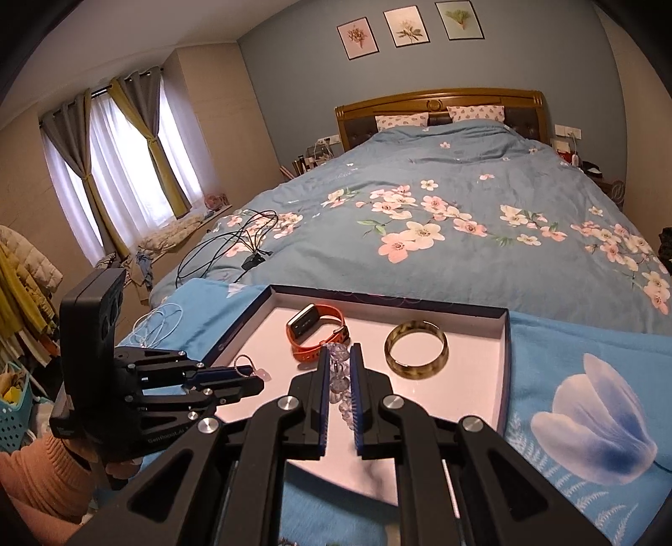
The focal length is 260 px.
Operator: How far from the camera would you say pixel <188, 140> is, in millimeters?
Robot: 2002
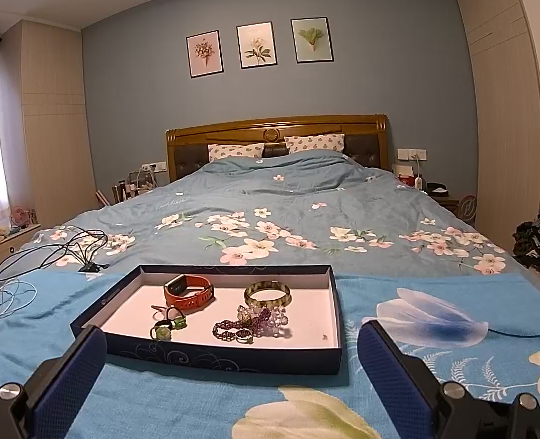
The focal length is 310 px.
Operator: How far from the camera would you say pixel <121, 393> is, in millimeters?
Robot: 230
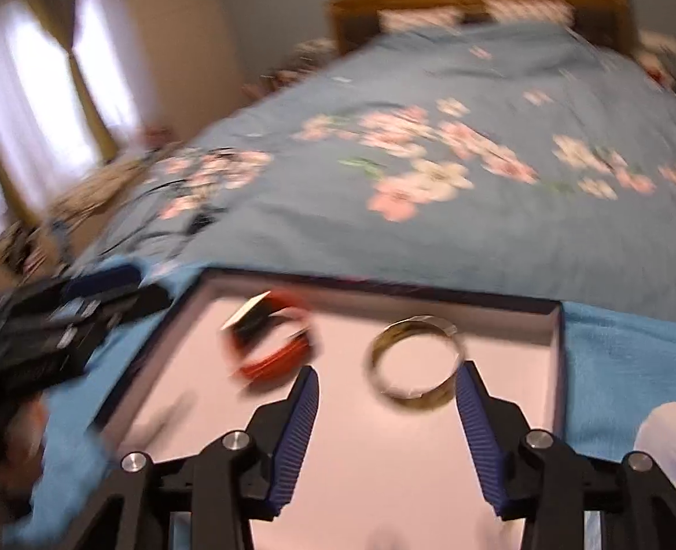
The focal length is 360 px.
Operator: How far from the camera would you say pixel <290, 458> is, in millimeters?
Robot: 81
